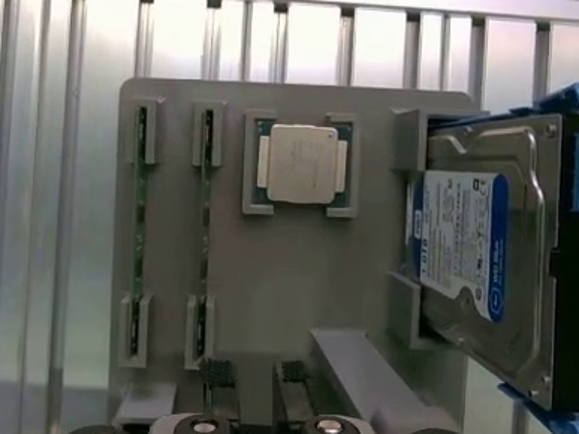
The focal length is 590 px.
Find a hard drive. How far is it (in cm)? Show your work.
Position in the image: (512, 252)
Edge pixels: (508, 383), (519, 115)
Size in the image = √((519 - 508)² + (383 - 115)²) = 268 px
True size ≈ 10.1 cm
Depth = focal length × true size / size in the image = 590 × 10.1 / 268 = 22.2 cm
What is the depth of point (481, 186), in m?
0.25
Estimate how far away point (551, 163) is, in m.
0.20
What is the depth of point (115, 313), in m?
0.34
